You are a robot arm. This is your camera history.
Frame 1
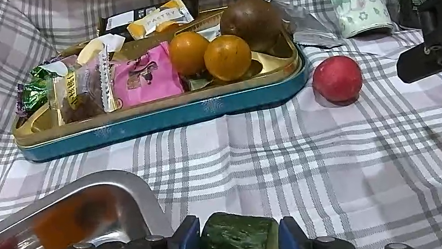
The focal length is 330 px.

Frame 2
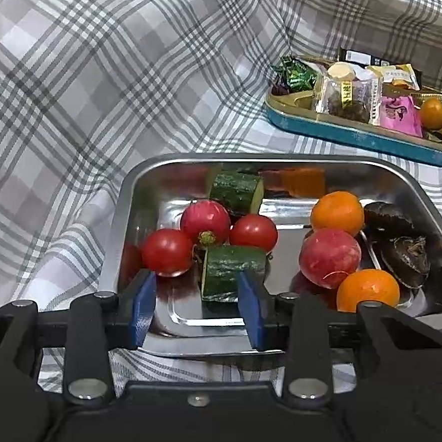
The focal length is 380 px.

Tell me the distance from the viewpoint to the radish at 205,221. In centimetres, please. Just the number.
25.2

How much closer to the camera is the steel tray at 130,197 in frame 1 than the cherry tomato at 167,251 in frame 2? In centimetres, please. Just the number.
4.8

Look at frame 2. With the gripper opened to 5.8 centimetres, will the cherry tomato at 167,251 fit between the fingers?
yes

